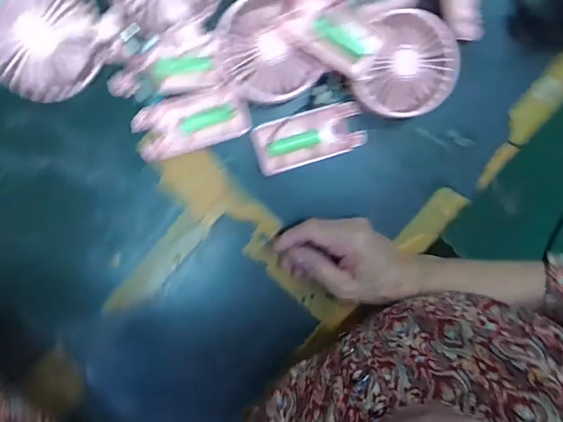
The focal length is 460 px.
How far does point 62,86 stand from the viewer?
0.38 metres

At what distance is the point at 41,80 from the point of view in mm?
368

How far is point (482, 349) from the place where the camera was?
0.28 m

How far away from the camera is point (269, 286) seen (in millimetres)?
443

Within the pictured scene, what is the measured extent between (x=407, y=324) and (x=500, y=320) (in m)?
0.07

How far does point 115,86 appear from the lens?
0.40 metres

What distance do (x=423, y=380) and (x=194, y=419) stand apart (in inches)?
10.24

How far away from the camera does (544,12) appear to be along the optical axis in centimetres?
41.7

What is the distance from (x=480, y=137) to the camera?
0.44 m

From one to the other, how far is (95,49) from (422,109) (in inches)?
11.04

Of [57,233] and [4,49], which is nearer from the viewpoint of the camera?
[4,49]

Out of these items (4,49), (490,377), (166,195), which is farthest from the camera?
(166,195)

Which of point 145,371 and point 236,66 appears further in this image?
point 145,371

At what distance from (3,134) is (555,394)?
0.45 m

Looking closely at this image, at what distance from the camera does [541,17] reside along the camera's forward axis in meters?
0.42

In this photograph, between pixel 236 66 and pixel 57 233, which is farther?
pixel 57 233

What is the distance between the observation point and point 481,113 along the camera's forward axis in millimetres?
439

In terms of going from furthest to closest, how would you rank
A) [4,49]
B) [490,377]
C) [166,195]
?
1. [166,195]
2. [4,49]
3. [490,377]

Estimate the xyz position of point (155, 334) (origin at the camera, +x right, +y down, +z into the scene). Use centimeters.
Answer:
(-12.2, 12.0, 44.7)

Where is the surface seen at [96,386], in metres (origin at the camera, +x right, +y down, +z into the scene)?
(-0.181, 0.172, 0.451)

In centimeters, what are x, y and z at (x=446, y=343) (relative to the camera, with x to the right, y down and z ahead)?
(11.0, 8.8, 30.9)

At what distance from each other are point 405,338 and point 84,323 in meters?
0.29

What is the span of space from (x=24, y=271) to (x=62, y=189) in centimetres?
8.5
